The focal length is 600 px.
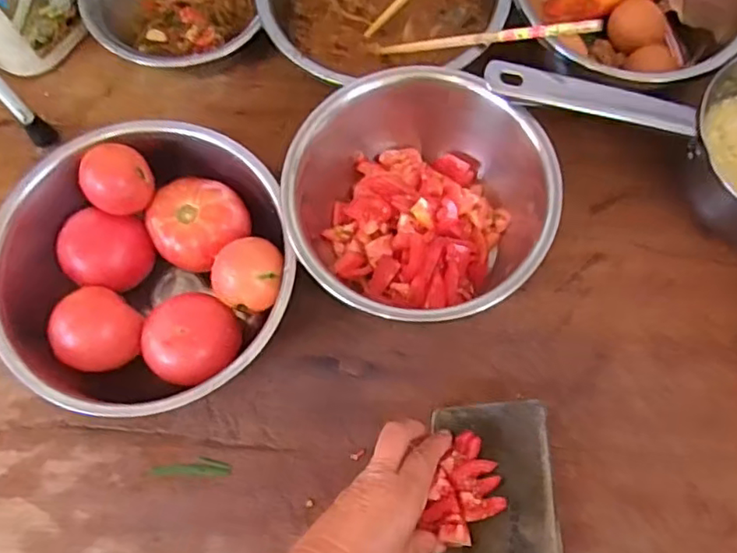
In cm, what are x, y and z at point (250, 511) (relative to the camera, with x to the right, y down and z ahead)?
(-8.9, 17.9, 44.4)

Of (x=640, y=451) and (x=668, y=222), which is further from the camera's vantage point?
(x=668, y=222)

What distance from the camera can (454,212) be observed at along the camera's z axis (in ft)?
1.57

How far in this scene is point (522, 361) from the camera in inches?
18.26

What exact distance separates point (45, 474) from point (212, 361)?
0.16 metres

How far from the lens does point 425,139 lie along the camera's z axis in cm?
53.3

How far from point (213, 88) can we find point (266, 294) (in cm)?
22.6

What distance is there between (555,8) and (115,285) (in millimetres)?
430

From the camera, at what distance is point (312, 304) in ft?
1.62

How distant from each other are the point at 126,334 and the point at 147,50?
0.27 m

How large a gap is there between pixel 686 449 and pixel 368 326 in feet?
0.87

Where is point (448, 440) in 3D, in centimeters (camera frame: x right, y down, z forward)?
(5.9, 12.1, 42.5)

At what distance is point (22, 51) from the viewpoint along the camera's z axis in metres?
0.56

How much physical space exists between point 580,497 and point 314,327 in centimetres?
24.7

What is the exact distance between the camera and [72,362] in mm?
452

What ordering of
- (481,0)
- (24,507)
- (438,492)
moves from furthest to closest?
(481,0)
(24,507)
(438,492)

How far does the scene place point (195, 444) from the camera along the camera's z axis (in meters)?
0.46

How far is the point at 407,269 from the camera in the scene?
469mm

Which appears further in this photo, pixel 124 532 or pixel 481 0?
pixel 481 0

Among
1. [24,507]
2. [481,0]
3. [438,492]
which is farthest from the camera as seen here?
[481,0]

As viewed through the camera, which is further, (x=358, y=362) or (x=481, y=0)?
(x=481, y=0)

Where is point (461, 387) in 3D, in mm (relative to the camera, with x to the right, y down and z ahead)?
(75, 89, 464)

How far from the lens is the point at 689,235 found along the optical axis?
0.48m
